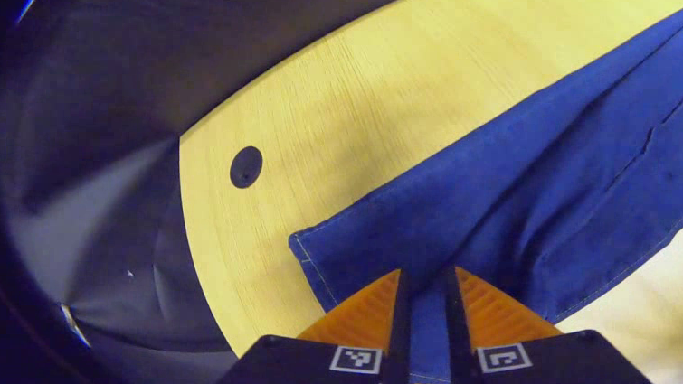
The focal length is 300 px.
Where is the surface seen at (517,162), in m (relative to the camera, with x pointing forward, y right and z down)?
(0.196, 0.138, -0.023)

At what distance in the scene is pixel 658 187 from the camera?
128 millimetres

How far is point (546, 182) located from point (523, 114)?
7.2 cm

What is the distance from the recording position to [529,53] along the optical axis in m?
0.207

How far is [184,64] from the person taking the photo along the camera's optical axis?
0.268 metres

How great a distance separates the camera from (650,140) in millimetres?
134

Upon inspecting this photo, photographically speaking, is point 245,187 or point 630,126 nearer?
point 630,126

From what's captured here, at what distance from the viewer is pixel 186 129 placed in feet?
1.320

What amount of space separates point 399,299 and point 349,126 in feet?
0.661

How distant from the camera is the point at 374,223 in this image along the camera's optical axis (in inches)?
9.52

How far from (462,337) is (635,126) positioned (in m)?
0.243

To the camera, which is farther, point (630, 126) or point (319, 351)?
point (630, 126)

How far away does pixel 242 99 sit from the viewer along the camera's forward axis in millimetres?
362

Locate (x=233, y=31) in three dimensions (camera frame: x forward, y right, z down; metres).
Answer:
(0.253, -0.131, -0.182)

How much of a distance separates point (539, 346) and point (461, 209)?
161 millimetres

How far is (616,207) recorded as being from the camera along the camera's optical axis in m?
0.148

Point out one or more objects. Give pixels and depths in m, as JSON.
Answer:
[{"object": "cuffs", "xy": [355, 257], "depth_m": 0.244}, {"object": "table", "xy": [390, 67], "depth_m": 0.275}]
